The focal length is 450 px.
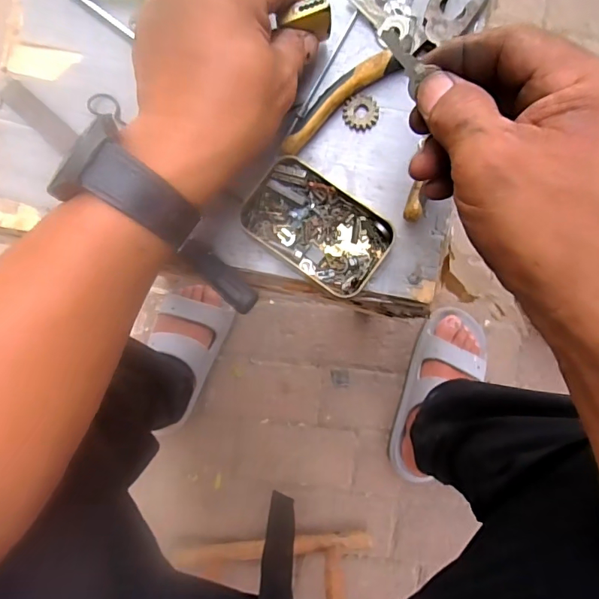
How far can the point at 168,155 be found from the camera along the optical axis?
0.214m

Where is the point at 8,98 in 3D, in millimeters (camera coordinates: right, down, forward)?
(-205, -142, 323)

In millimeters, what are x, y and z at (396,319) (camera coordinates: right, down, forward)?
(160, 34, 741)

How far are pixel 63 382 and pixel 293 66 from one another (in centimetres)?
20.3

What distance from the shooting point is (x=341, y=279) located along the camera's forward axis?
0.979 feet

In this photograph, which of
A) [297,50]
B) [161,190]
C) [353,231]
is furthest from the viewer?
[353,231]

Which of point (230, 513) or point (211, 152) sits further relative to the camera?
point (230, 513)

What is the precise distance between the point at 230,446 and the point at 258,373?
0.132 m

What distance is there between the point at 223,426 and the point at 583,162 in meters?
0.685

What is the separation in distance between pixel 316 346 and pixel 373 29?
509 mm

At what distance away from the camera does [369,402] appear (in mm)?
743

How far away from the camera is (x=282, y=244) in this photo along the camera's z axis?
0.294m

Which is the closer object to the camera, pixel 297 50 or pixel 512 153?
pixel 512 153

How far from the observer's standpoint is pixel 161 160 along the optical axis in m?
0.213

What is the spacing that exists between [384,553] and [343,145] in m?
0.679

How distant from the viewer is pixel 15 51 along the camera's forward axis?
12.67 inches

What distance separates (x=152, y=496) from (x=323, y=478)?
0.282 m

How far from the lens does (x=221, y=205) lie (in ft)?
0.992

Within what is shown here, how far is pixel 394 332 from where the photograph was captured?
0.743 m

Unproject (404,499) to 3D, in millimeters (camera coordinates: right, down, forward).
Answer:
(171, 325, 728)

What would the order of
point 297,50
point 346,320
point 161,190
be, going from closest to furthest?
1. point 161,190
2. point 297,50
3. point 346,320

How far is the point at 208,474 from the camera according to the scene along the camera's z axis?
0.746m

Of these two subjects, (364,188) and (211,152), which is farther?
(364,188)
